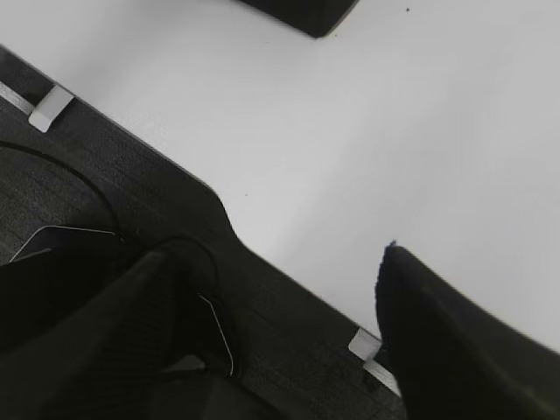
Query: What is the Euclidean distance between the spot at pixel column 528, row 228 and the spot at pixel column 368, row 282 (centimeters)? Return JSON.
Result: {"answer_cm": 13.7}
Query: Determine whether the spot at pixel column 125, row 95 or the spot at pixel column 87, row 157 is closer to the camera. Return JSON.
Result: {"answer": "spot at pixel column 125, row 95"}
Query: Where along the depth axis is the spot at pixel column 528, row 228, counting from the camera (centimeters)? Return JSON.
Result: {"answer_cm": 34.6}
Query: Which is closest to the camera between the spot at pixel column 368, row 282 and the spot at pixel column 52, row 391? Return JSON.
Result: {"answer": "spot at pixel column 52, row 391"}
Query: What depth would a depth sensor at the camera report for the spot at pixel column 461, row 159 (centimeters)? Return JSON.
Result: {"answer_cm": 36.2}
